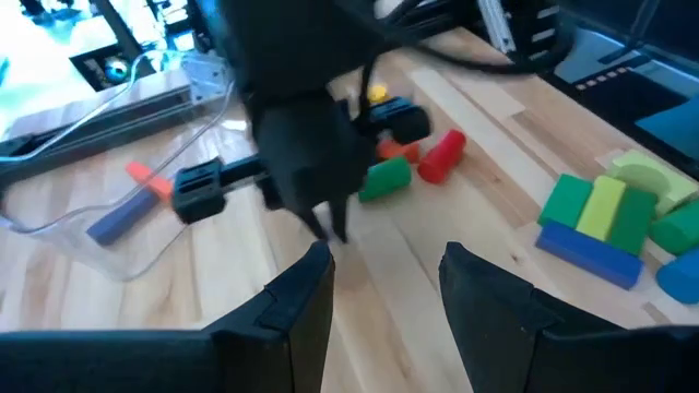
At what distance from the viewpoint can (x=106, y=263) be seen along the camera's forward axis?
0.37 metres

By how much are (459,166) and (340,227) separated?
0.17 m

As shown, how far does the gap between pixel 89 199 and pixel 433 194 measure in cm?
42.3

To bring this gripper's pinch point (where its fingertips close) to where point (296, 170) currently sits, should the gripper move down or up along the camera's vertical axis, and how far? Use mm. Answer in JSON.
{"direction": "up", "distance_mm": 33}

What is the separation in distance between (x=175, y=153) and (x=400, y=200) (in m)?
0.31

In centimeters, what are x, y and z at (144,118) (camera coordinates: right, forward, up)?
(-30.3, 51.1, 11.9)

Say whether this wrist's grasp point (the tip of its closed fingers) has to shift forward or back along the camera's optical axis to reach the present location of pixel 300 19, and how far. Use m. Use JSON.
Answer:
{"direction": "forward", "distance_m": 0.023}

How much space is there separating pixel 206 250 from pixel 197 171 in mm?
152

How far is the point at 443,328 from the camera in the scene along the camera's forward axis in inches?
11.11

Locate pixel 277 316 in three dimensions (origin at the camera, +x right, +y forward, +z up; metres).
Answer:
(-0.013, 0.063, -0.021)

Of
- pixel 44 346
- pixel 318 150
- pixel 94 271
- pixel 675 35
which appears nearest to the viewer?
pixel 44 346

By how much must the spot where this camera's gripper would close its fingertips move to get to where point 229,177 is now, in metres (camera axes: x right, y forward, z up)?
(-0.092, 0.127, 0.034)

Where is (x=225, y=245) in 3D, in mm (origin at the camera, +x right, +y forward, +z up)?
(-132, 367, -47)

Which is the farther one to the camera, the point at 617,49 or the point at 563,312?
the point at 617,49

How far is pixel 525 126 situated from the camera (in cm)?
41.4

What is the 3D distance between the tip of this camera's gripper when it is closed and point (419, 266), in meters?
0.22

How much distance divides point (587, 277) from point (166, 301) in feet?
1.23

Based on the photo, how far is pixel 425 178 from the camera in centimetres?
38.0

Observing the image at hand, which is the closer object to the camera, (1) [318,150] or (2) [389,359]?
(1) [318,150]

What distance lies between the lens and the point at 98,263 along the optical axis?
0.37 m

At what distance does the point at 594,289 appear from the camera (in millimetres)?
283

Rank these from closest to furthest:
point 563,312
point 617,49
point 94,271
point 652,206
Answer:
point 563,312, point 652,206, point 94,271, point 617,49

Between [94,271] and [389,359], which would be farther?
[94,271]

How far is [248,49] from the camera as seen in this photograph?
0.434 feet

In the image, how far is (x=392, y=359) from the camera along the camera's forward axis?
273 millimetres

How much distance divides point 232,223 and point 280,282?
32.7cm

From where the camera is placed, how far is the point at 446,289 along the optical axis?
0.10m
